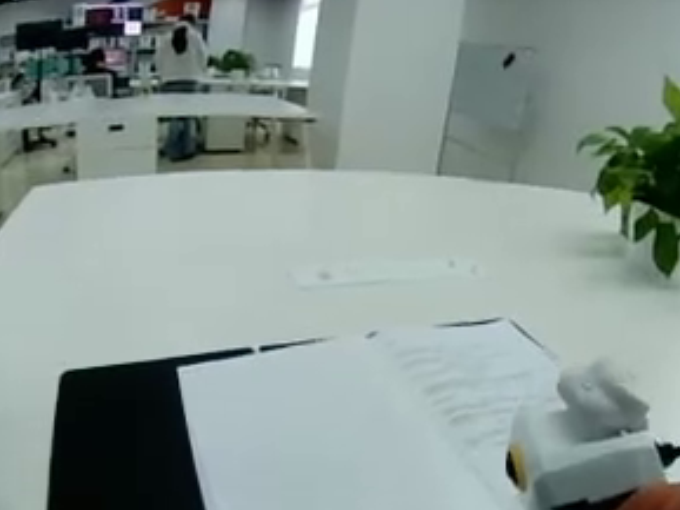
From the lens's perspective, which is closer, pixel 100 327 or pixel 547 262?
pixel 100 327

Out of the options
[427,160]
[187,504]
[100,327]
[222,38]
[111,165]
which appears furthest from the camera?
[222,38]

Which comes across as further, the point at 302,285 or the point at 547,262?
the point at 547,262

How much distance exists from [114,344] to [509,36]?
143.08 inches

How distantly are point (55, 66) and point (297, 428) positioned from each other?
19.004 ft

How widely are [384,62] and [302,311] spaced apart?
264.6 centimetres

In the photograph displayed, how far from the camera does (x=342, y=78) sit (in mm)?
2861

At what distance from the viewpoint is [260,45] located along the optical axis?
7261 mm

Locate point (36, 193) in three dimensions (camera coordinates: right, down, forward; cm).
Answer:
(-63.4, -15.5, 90.0)

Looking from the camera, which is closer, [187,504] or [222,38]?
[187,504]

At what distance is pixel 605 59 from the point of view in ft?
8.401

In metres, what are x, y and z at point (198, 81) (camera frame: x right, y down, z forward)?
(-1.321, -1.683, 4.370)

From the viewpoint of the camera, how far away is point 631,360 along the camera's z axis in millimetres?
519

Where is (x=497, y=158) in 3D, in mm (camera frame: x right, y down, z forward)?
(1139, -739, 3479)

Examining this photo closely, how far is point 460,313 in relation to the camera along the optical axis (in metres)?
0.572

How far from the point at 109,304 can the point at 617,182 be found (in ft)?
2.964

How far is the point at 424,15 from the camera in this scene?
279.5 centimetres

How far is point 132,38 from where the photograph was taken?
4.429 m

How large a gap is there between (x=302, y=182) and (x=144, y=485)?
2.781 ft

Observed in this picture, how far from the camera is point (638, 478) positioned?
17.0 cm

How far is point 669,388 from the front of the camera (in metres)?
0.468

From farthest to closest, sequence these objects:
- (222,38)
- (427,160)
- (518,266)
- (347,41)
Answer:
1. (222,38)
2. (427,160)
3. (347,41)
4. (518,266)

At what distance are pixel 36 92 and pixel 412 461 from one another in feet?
19.468
